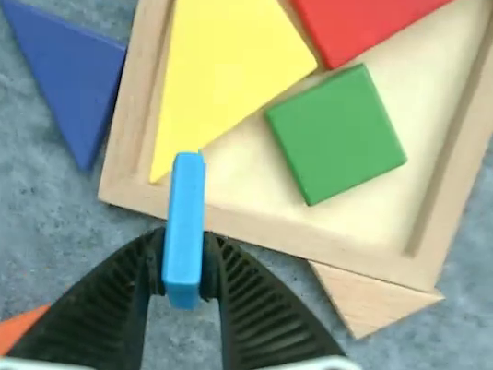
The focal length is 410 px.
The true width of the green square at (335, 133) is 0.034 metres.
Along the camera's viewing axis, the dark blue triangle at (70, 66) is 0.141 metres out.
